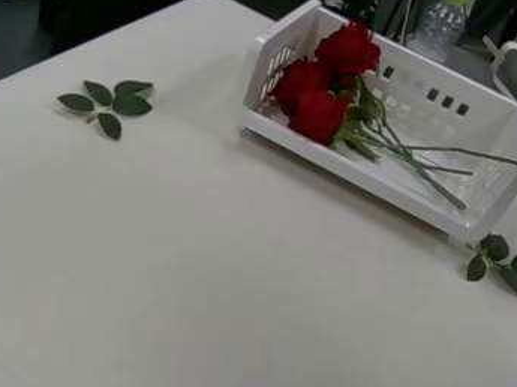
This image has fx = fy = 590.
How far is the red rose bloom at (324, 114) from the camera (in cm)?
78.7
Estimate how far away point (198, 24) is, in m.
1.010
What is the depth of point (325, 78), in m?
0.798
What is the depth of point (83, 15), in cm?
153.0
